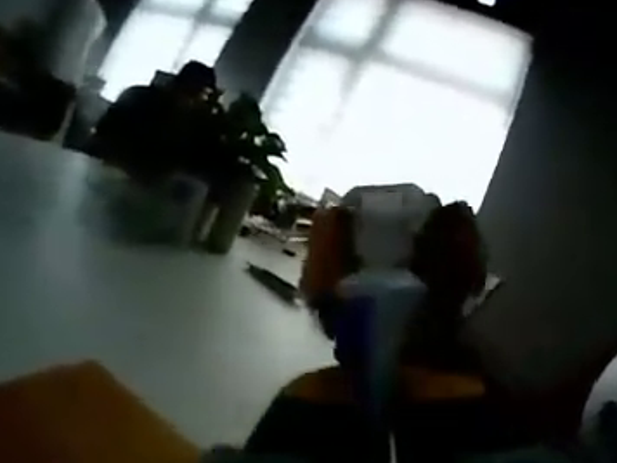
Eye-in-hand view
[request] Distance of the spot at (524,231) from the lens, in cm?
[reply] 211.1
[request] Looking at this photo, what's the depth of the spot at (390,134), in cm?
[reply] 257.3
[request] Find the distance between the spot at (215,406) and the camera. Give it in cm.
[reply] 29.3
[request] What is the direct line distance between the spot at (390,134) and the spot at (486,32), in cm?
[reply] 120.6
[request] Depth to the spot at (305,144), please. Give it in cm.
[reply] 277.8
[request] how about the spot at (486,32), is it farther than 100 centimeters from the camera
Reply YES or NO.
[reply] YES
